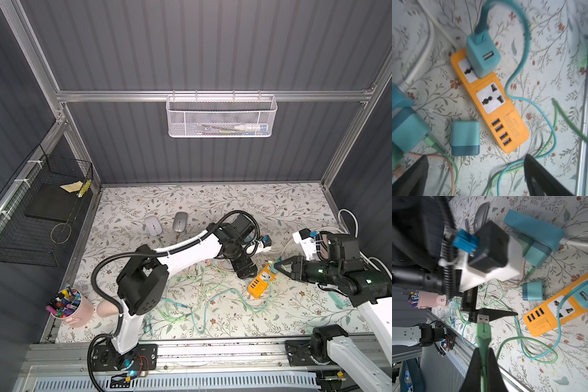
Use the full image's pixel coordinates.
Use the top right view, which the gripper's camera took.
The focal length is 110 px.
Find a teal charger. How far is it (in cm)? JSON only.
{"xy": [482, 58], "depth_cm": 11.7}
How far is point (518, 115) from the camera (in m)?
0.17
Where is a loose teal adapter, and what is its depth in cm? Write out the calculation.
Position in the image: (465, 137)
Opposite edges: (450, 138), (479, 137)
Apparent span = sqrt((479 - 450)^2 + (138 - 137)^2) = 29 px
Physical span: about 4.2 cm
Distance = focal length * physical span / apparent span = 110 * 4.2 / 29 = 15.9 cm
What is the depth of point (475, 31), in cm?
10.4
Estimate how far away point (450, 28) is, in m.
0.19
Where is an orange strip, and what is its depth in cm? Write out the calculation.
Position in the image: (490, 101)
Opposite edges: (461, 50), (518, 146)
Apparent span = sqrt((518 - 461)^2 + (146 - 50)^2) = 112 px
Physical span: about 15.6 cm
Distance = focal length * physical span / apparent span = 110 * 15.6 / 112 = 15.3 cm
